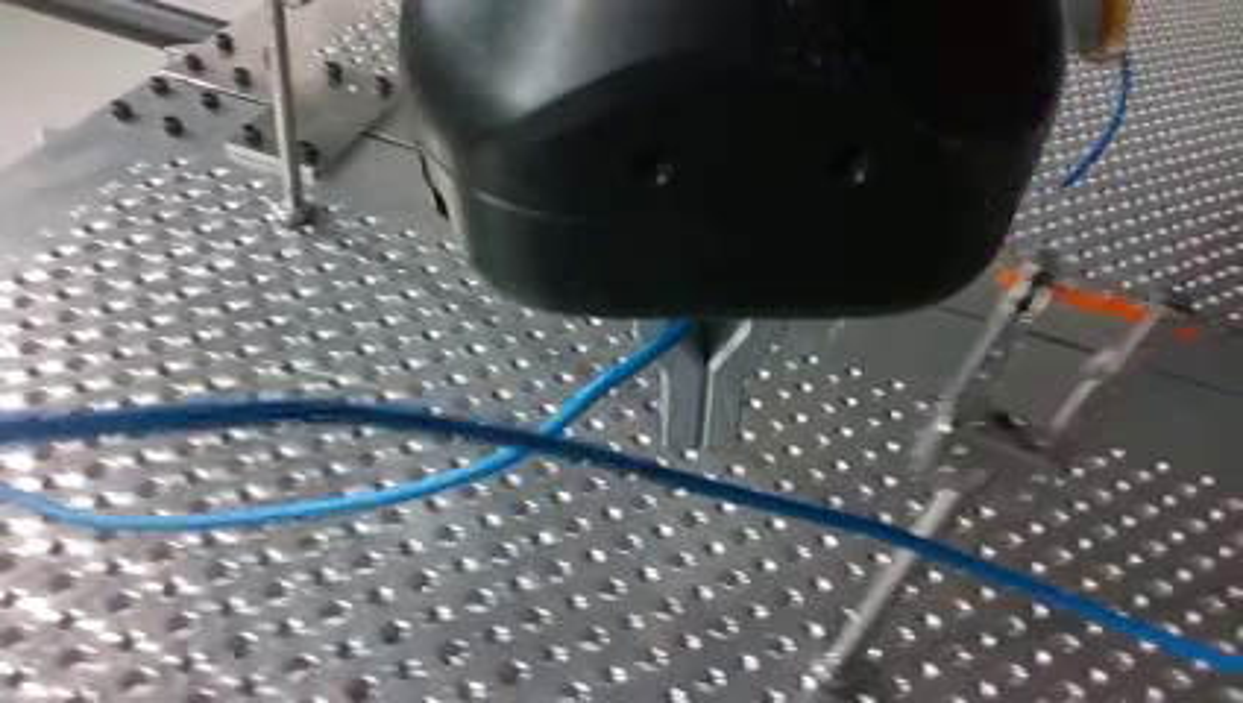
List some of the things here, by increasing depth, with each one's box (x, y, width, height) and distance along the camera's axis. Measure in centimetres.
1. metal post: [812, 489, 152, 193]; 28.4 cm
2. metal plate: [0, 85, 1243, 618]; 38.4 cm
3. metal post: [264, 0, 53, 226]; 41.8 cm
4. metal plate: [226, 64, 170, 118]; 48.2 cm

